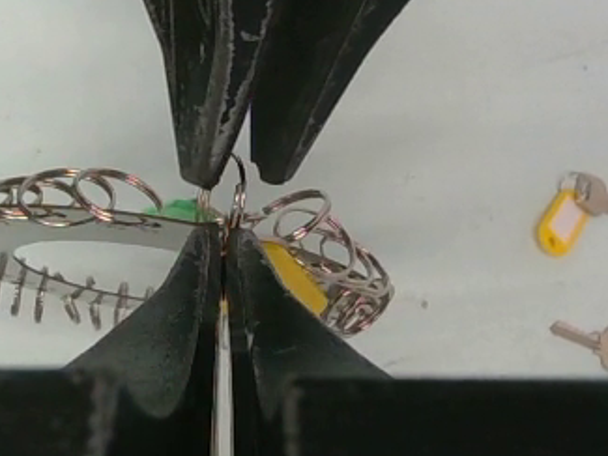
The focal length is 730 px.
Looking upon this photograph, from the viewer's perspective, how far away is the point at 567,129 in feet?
1.512

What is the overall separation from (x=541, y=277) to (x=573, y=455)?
41.6 cm

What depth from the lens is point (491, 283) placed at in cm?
42.0

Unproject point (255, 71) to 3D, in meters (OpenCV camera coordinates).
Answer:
(-0.009, -0.028, 0.131)

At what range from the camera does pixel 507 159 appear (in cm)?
44.2

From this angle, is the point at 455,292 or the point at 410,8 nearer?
the point at 455,292

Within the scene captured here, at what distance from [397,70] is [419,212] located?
0.085 meters

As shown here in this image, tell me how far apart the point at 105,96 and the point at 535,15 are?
11.02 inches

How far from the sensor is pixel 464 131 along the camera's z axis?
1.432ft

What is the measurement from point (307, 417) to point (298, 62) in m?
0.109

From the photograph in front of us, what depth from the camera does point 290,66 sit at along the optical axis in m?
0.139

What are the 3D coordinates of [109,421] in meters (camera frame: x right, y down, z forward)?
(-0.010, 0.010, 0.037)

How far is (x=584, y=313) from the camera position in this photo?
0.436 metres

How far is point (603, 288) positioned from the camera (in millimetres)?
443

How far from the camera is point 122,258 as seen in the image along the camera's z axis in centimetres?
35.9

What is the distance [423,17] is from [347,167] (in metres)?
0.113

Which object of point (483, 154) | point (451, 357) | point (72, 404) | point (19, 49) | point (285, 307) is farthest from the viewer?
point (483, 154)

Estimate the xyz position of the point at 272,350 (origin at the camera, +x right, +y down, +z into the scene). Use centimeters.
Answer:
(-0.4, 1.4, 8.6)

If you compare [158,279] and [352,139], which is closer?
[158,279]

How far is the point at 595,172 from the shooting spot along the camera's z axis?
46.0 cm

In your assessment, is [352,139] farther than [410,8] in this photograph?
No

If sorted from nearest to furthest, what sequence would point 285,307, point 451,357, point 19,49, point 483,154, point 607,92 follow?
point 285,307
point 19,49
point 451,357
point 483,154
point 607,92

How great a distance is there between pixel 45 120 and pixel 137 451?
342mm
